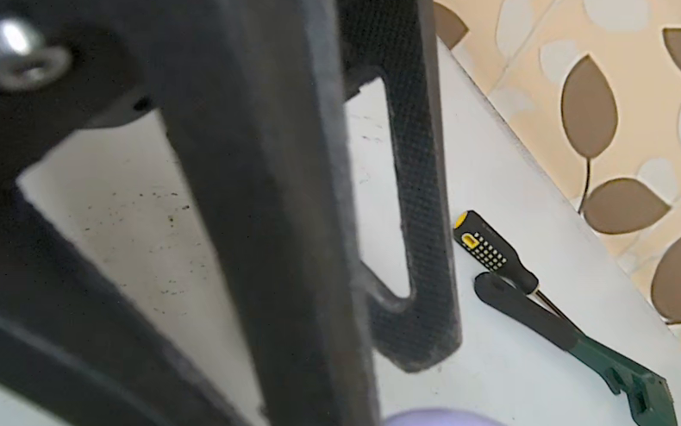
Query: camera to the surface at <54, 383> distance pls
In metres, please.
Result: 0.073 metres
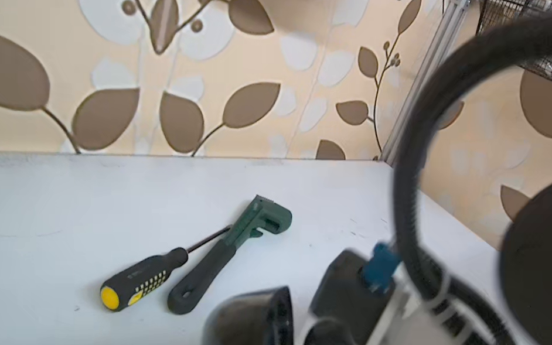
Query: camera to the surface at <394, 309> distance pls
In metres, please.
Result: 0.174 metres
